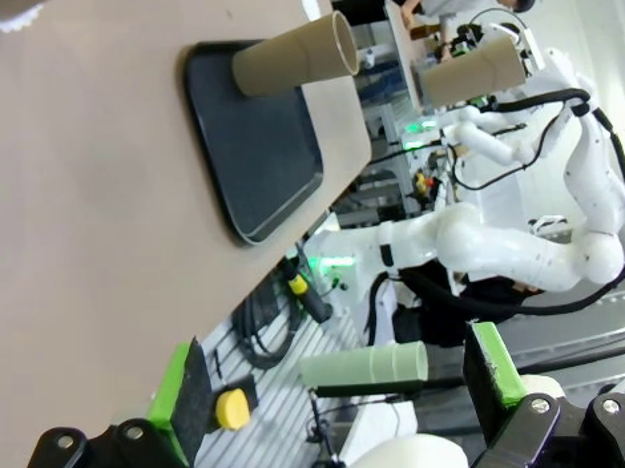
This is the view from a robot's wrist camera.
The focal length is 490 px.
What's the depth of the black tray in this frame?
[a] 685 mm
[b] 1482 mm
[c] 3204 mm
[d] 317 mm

a

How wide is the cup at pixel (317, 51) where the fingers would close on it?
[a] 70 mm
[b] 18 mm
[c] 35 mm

a

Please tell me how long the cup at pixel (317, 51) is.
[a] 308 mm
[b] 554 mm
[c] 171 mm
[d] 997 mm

c

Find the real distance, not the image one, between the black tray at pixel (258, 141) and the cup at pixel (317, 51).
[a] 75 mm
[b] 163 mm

b

